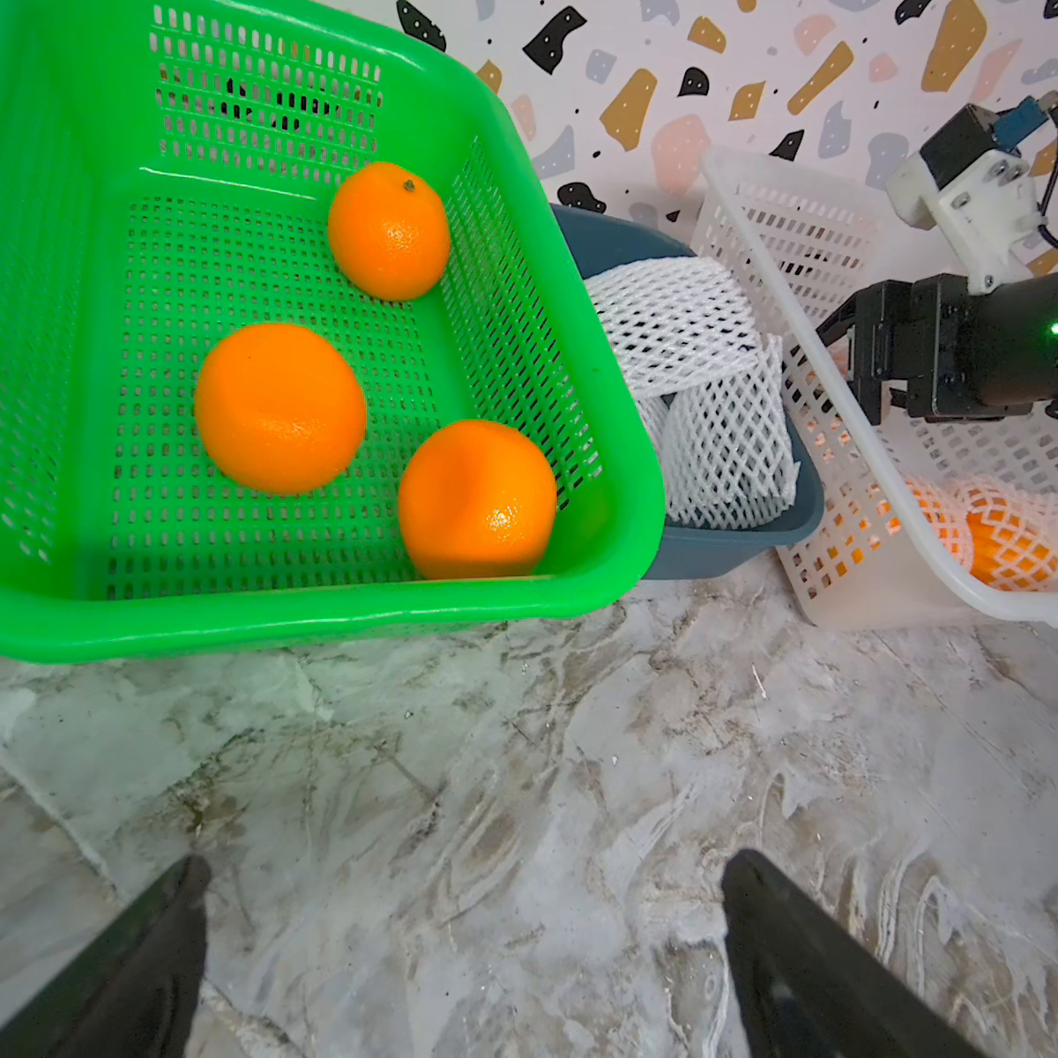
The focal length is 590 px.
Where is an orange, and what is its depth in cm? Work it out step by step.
Location: (281, 402)
Opposite edges: (195, 409), (366, 409)
Size in the image = 366 - 195 = 171 px
Real size ~ 7.2 cm
Distance from the camera = focal length * real size / size in the image = 590 * 7.2 / 171 = 24.8 cm
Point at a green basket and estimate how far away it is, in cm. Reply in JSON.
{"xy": [140, 141], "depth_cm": 34.9}
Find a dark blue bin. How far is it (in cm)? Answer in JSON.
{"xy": [698, 563], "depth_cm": 30.4}
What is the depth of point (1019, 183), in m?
0.291
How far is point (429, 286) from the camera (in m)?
0.365
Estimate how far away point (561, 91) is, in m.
0.466
